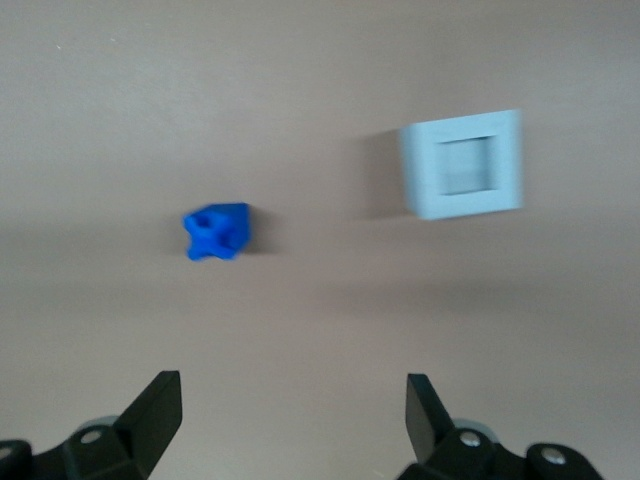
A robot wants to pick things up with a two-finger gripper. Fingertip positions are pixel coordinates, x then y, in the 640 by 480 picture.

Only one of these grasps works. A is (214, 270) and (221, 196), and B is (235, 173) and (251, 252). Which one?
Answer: A

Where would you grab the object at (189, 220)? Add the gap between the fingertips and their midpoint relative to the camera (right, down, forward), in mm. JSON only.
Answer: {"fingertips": [[207, 198], [223, 268]], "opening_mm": 73, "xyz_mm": [-109, -7, 387]}

